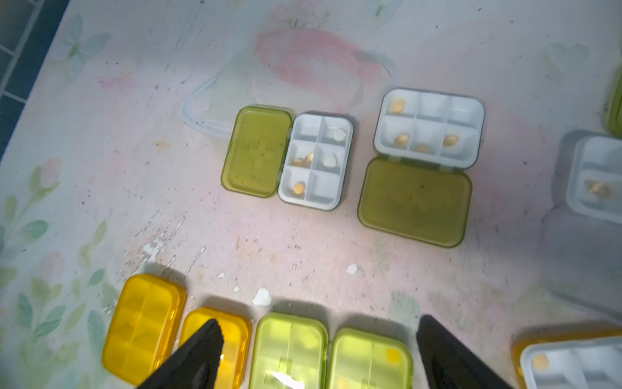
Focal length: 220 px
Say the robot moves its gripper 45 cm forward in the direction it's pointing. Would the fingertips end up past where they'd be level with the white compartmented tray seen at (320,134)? Yes.
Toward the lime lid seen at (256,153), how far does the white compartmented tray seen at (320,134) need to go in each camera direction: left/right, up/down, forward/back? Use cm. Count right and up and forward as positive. (-7.8, -1.5, 2.2)
